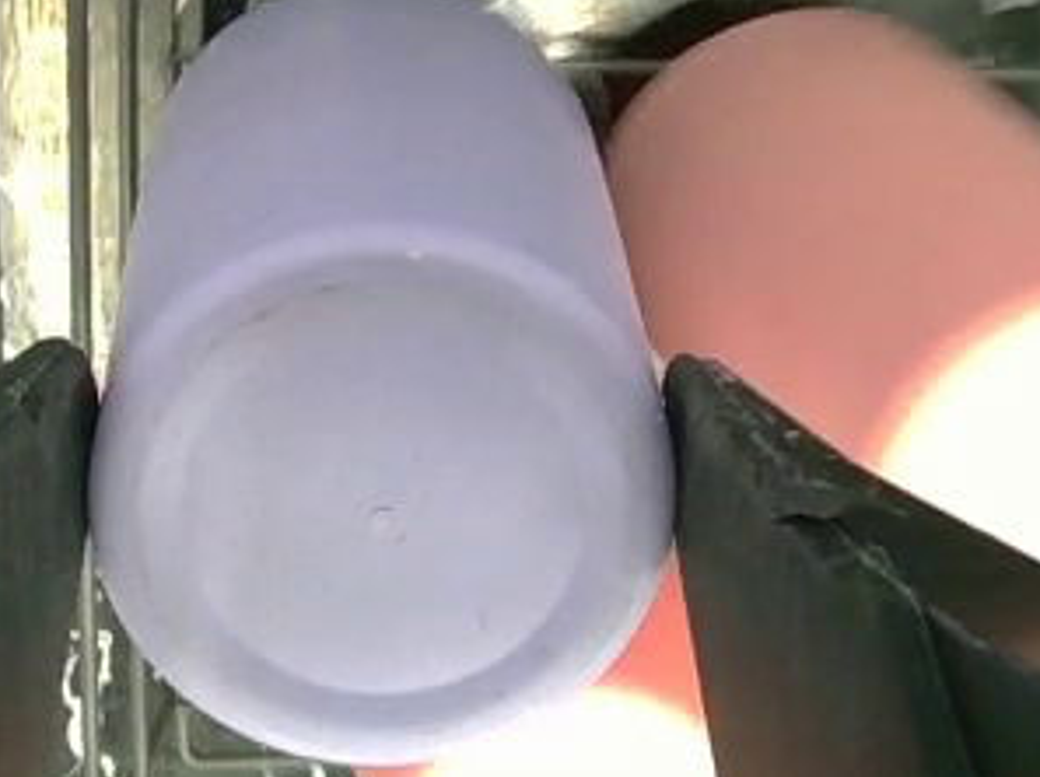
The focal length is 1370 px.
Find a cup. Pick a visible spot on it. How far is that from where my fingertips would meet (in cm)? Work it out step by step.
Where the fingertips would meet: at (393, 372), depth ~ 14.9 cm
Cup: at (379, 488), depth ~ 13.0 cm
Forward = object depth - fingertip depth = 13.0 - 14.9 = -1.9 cm
Right of the fingertips ~ -0.1 cm
Down from the fingertips ~ 0.9 cm
Distance = sqrt(forward**2 + right**2 + down**2) = sqrt((-1.9)**2 + (-0.1)**2 + 0.9**2) = 2.1 cm
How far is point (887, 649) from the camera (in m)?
0.09
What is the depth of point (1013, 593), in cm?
8.2
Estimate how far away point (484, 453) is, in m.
0.13
